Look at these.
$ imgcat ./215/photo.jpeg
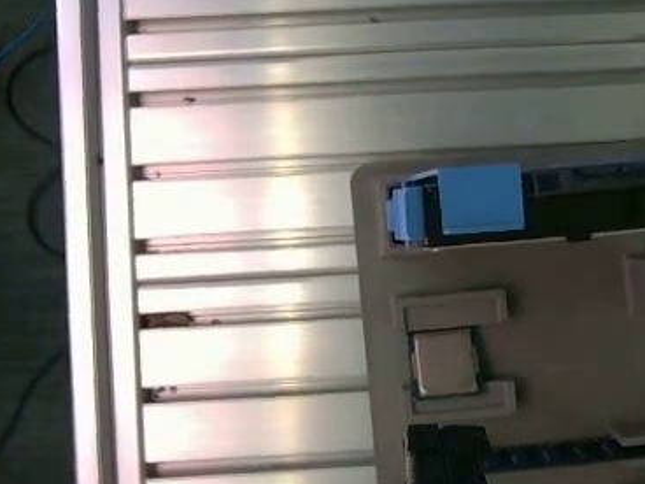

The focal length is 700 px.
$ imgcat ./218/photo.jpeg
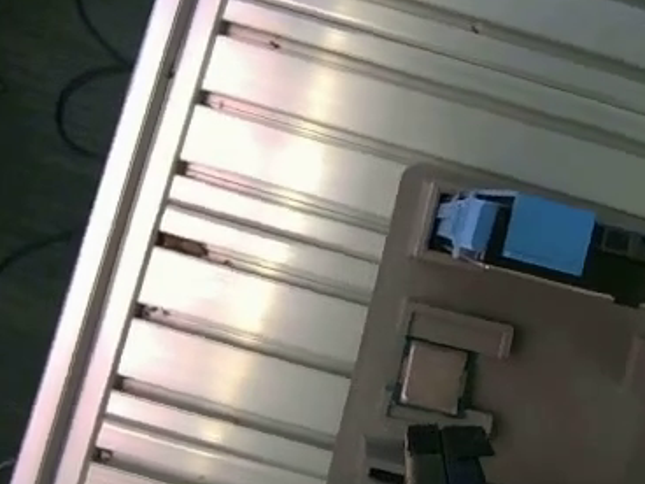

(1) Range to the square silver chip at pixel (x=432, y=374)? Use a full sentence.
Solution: The square silver chip at pixel (x=432, y=374) lies at roughly 0.36 m from the camera.
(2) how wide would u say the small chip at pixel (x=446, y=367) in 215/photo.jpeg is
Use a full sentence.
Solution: In reality, the small chip at pixel (x=446, y=367) in 215/photo.jpeg is 0.03 m wide.
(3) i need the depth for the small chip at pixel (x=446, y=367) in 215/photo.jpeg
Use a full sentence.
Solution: As far as I can tell, the small chip at pixel (x=446, y=367) in 215/photo.jpeg is 0.36 m from the camera.
